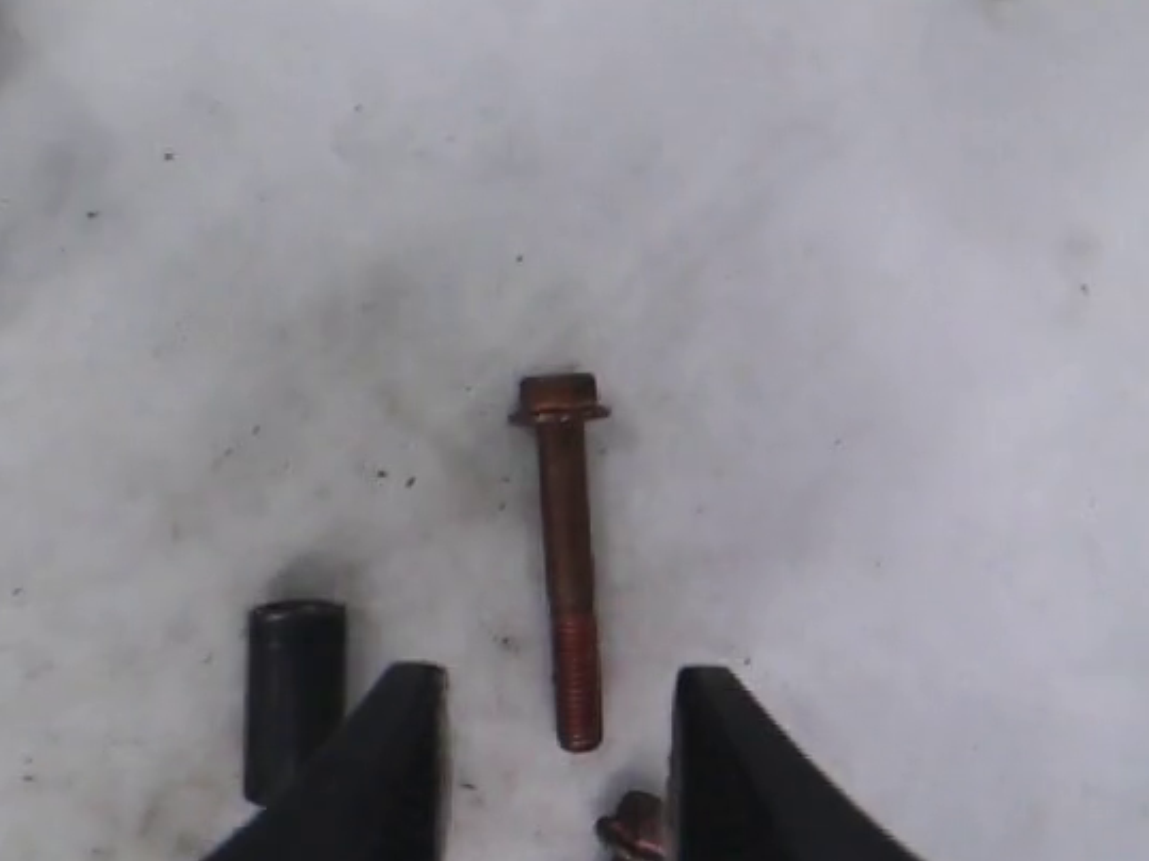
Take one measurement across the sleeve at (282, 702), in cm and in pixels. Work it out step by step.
True span ≈ 1.7 cm
Edge pixels: (246, 702), (344, 702)
Apparent span = 344 − 246 = 98 px
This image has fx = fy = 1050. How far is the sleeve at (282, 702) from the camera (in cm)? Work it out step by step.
Depth = focal length × true span ÷ apparent span = 1050 × 1.7 ÷ 98 = 18.2 cm
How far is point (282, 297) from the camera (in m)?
0.196
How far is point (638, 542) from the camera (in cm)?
21.1
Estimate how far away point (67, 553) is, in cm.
18.6
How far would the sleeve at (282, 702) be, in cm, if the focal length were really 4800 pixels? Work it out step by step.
Depth = focal length × true span ÷ apparent span = 4800 × 1.7 ÷ 98 = 83.3 cm
